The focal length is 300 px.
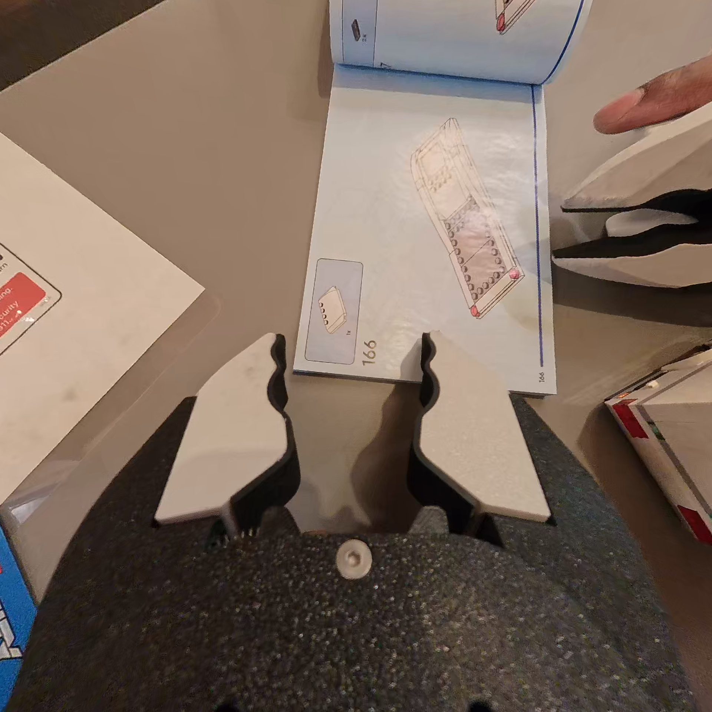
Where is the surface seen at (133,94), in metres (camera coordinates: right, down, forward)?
(-0.130, -0.154, 0.175)

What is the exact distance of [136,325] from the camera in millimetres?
149

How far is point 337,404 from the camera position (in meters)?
0.145

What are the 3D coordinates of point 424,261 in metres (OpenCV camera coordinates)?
(0.036, -0.050, 0.157)

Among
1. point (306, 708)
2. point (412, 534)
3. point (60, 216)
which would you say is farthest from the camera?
point (60, 216)

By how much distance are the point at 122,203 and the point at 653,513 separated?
0.308m

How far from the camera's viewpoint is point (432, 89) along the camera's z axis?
17.8 cm

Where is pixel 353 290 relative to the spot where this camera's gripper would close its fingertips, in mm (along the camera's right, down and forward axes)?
(-1, -24, 9)

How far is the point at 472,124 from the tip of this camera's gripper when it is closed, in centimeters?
14.6

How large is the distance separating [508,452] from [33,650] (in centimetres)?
9.1

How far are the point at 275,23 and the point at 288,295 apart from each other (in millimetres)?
184

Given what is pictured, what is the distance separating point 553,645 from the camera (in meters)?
0.041

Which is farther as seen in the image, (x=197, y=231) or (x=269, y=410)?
(x=197, y=231)

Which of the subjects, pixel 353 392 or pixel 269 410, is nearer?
pixel 269 410

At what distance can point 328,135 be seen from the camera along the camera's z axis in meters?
0.170

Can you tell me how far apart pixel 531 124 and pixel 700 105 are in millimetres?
78

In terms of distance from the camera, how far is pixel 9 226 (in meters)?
0.156

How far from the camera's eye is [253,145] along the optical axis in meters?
0.172

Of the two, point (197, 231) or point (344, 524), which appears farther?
point (197, 231)

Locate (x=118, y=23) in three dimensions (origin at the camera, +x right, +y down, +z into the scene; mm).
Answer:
(-147, -206, 185)

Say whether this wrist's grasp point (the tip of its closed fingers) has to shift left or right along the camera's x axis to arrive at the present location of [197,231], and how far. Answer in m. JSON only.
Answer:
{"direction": "left", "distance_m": 0.084}

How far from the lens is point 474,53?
0.159m

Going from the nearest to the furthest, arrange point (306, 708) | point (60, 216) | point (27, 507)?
point (306, 708)
point (27, 507)
point (60, 216)

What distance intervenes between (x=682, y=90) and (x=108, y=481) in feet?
0.933

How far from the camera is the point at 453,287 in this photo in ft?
0.508

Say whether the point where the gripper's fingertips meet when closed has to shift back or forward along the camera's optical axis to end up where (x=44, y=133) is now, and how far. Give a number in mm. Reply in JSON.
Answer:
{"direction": "forward", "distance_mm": 24}

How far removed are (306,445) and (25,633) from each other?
0.407 ft
